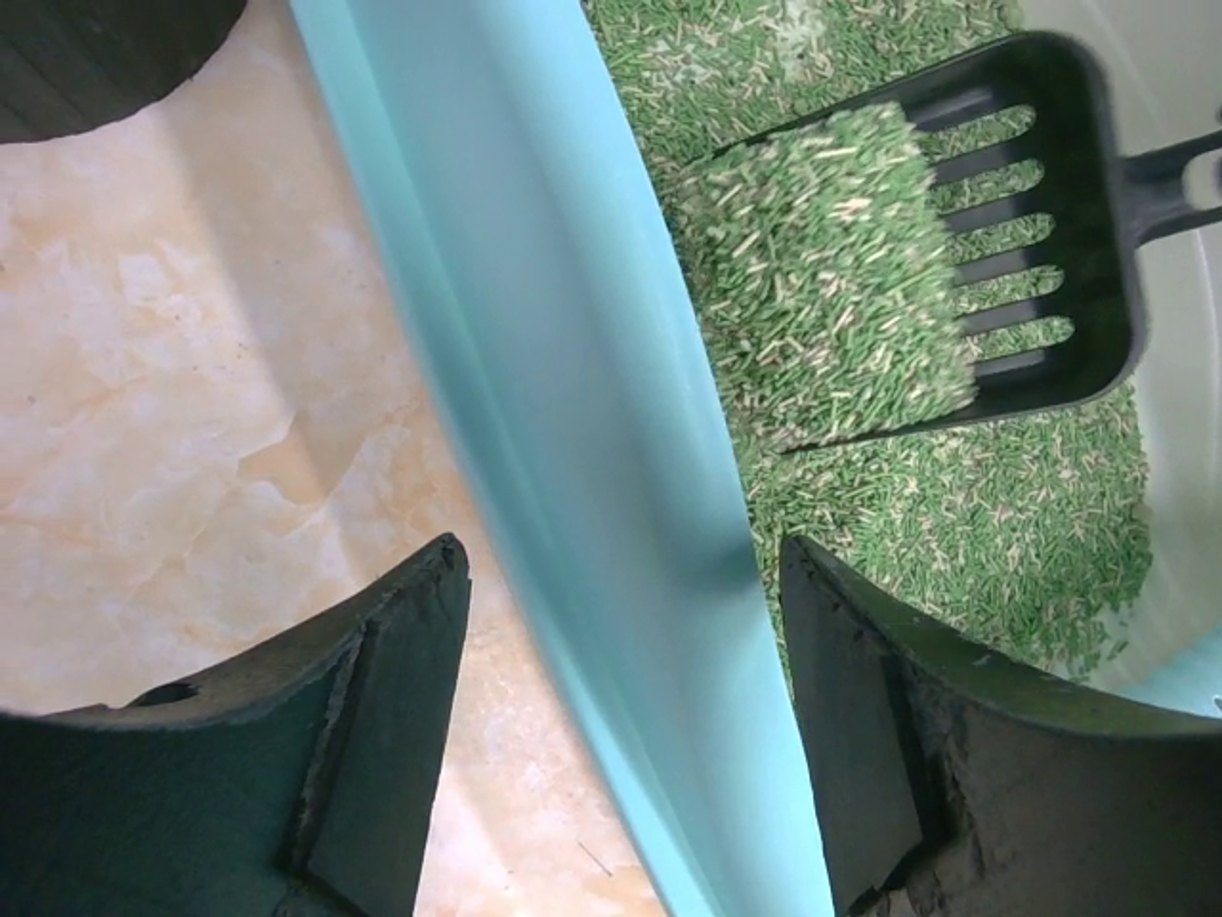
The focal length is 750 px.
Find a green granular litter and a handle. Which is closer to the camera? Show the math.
Green granular litter: pixel (808, 230), depth ≈ 21.3 cm
Handle: pixel (1159, 211), depth ≈ 19.1 cm
Depths: 19.1 < 21.3
Answer: handle
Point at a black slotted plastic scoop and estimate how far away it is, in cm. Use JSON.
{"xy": [1110, 201], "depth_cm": 19.1}
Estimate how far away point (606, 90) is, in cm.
13.1
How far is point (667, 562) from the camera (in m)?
0.15
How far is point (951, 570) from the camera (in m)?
0.33
